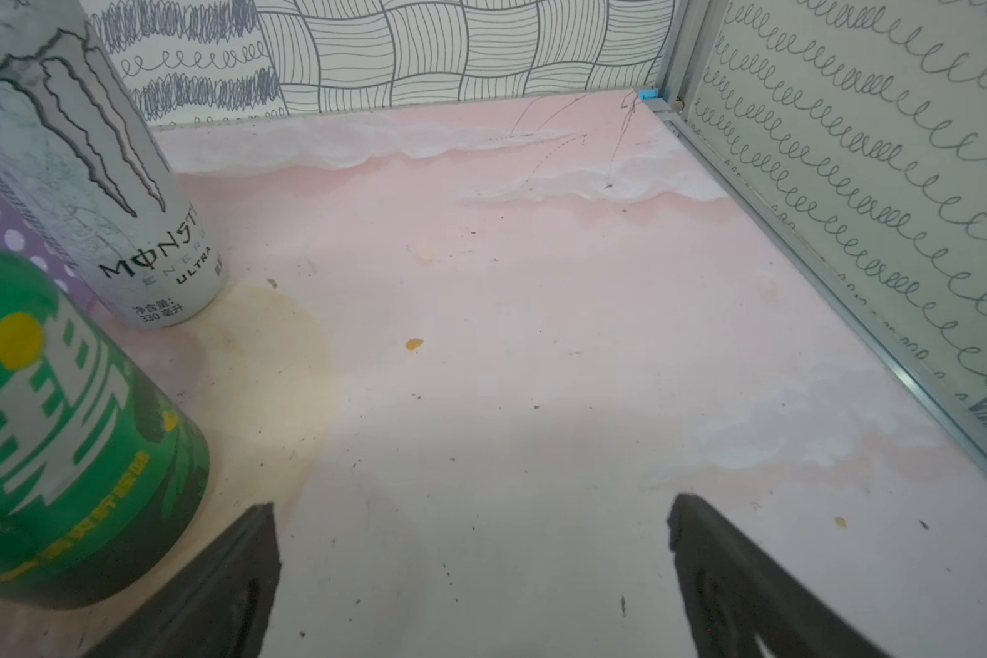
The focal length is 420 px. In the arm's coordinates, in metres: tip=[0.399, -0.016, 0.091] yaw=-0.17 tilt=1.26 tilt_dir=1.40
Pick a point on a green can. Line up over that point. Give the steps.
Green can: pixel (45, 464)
Going straight down, the gripper lands at: (471, 601)
Offset right in the image: about -0.106 m
Offset up in the image: about 0.011 m
Image right, in the arm's axes = (cos(yaw), sin(yaw)) = (cos(-0.17), sin(-0.17)) = (0.986, -0.169)
Image up, in the arm's axes = (-sin(yaw), cos(yaw)) = (0.169, 0.986)
Move = offset right * image right + offset up * image up = -0.106 * (0.986, -0.169) + 0.011 * (0.169, 0.986) = (-0.103, 0.029) m
New position = tip + move = (0.399, -0.016) + (-0.103, 0.029) = (0.296, 0.013) m
Length of the move = sqrt((-0.103)^2 + 0.029^2) = 0.107 m
Lined up already (within 0.02 m)? 0.107 >= 0.02, so no
